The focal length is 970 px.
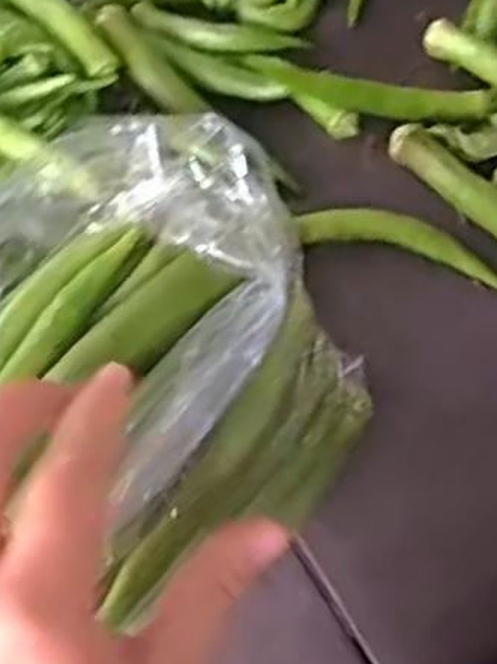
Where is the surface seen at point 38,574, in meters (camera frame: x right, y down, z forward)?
(-0.050, 0.058, 0.247)

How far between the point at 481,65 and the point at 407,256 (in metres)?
0.123

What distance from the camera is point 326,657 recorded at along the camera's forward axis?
1.488 ft

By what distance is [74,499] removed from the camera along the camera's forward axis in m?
0.265

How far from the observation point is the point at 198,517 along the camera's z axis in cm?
33.9

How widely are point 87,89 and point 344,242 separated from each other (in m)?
0.168

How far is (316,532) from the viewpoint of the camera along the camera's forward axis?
473 mm

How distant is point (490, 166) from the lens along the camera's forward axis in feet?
1.734

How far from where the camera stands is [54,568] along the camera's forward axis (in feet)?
0.822

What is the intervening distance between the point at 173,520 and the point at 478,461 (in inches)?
8.58

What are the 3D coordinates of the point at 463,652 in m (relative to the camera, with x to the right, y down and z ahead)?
(0.100, 0.146, 0.459)

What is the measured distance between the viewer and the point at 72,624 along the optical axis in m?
0.247

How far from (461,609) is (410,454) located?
0.077 meters

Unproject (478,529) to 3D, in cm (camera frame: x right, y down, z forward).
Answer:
(11.5, 9.7, 48.7)

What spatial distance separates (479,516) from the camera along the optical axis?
1.608ft

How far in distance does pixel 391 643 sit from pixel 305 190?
0.786 feet

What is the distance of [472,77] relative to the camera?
551 millimetres

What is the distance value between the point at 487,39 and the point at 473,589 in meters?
0.303
